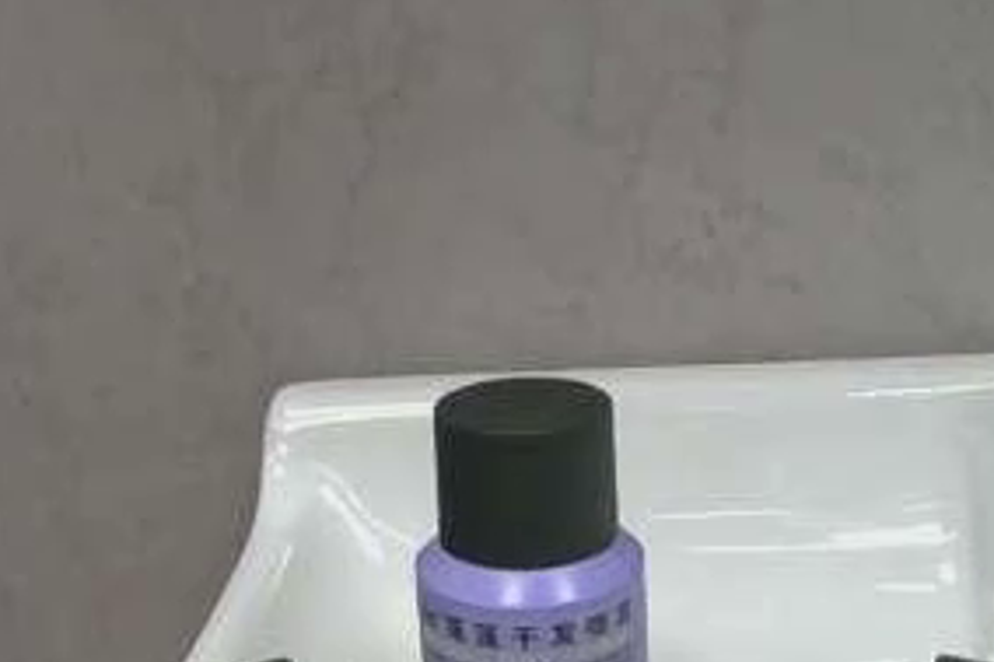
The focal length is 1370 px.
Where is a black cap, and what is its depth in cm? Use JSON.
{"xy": [526, 446], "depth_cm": 23.5}
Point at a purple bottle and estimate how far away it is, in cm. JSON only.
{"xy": [526, 579], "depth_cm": 24.0}
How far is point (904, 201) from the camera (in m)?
0.41
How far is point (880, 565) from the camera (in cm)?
39.0
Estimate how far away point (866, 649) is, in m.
0.38
